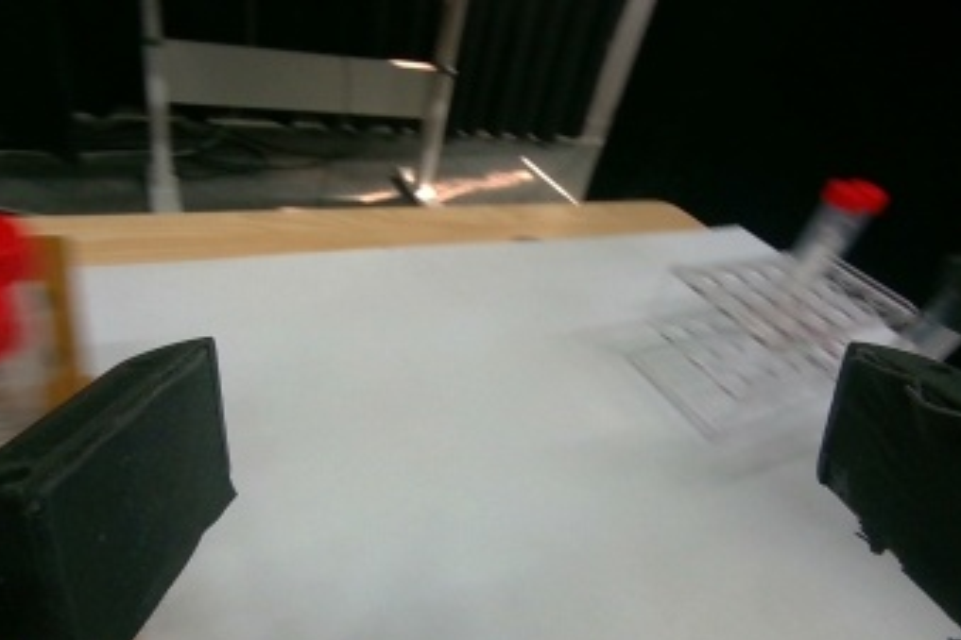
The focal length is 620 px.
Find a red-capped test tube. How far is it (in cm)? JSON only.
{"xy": [854, 199], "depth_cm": 37.0}
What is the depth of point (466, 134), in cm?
246.6
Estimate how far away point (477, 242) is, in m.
0.53
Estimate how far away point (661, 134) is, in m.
1.47
